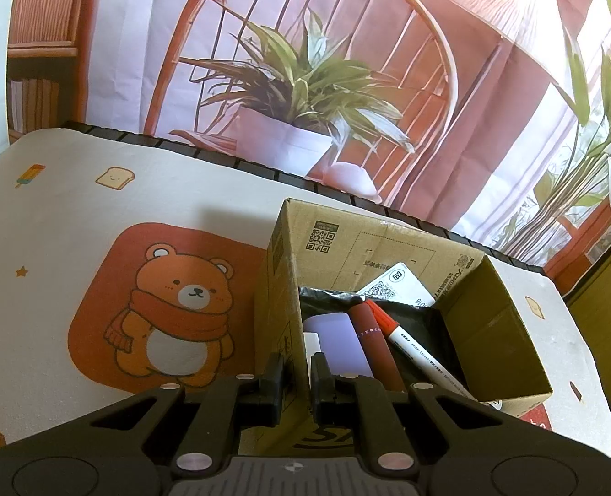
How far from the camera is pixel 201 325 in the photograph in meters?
0.253

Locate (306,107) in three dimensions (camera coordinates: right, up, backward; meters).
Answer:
(0.003, 0.194, -0.442)

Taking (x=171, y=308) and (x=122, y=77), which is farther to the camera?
(x=122, y=77)

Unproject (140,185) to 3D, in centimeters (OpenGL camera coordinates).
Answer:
(-19.0, 7.6, -35.9)

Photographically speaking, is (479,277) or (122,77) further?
(122,77)

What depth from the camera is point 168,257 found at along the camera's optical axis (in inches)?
11.58

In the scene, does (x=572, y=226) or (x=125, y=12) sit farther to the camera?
(x=572, y=226)

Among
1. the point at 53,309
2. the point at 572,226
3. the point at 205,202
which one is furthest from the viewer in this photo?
the point at 572,226

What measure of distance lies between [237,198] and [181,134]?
0.168 metres

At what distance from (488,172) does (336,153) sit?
0.809 feet

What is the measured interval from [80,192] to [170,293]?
0.587 ft

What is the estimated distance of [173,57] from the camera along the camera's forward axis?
0.393 meters

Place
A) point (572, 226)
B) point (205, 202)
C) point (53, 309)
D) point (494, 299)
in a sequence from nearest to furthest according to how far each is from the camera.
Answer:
point (53, 309) → point (494, 299) → point (205, 202) → point (572, 226)

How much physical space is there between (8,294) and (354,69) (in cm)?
45.8

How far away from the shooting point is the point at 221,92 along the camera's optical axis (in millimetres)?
431

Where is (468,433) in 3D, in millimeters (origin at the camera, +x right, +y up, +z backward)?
(36, -39, -60)

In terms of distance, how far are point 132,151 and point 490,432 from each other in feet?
1.572

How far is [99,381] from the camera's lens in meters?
0.187

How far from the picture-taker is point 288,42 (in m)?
0.386

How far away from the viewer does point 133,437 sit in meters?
0.056

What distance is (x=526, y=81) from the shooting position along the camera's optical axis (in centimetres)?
37.1

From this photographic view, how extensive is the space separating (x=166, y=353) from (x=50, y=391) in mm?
94

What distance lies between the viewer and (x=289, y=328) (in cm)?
16.5
